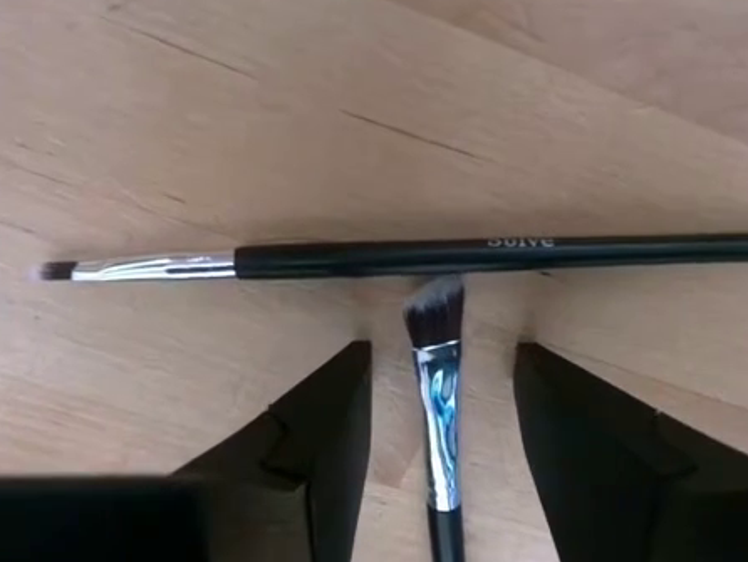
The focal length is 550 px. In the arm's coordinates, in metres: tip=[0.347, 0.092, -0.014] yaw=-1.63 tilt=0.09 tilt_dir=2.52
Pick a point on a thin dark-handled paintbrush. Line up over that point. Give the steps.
Thin dark-handled paintbrush: pixel (436, 304)
Spot straight below the gripper: (451, 365)
Gap right in the picture ≈ -0.004 m
Gap up in the picture ≈ 0.014 m
Picture right, in the arm's axes = (cos(yaw), sin(yaw)) = (cos(-1.63), sin(-1.63)) = (-0.059, -0.998)
Picture up, in the arm's axes = (-sin(yaw), cos(yaw)) = (0.998, -0.059)
Move = gap right * picture right + gap up * picture up = -0.004 * (-0.059, -0.998) + 0.014 * (0.998, -0.059) = (0.014, 0.003) m
New position = tip + move = (0.347, 0.092) + (0.014, 0.003) = (0.361, 0.095) m
Length of the move = sqrt(0.014^2 + 0.003^2) = 0.014 m
Lined up to begin with (within 0.02 m)? 0.014 < 0.02, so yes
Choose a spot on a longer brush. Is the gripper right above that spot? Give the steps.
Longer brush: pixel (364, 259)
Spot straight below the gripper: (451, 365)
Gap right in the picture ≈ -0.017 m
Gap up in the picture ≈ 0.024 m
Picture right, in the arm's axes = (cos(yaw), sin(yaw)) = (cos(-1.63), sin(-1.63)) = (-0.059, -0.998)
Picture up, in the arm's axes = (-sin(yaw), cos(yaw)) = (0.998, -0.059)
Move = gap right * picture right + gap up * picture up = -0.017 * (-0.059, -0.998) + 0.024 * (0.998, -0.059) = (0.025, 0.016) m
New position = tip + move = (0.347, 0.092) + (0.025, 0.016) = (0.372, 0.108) m
Length of the move = sqrt(0.025^2 + 0.016^2) = 0.030 m
Lined up (within 0.02 m)? 0.030 >= 0.02, so no
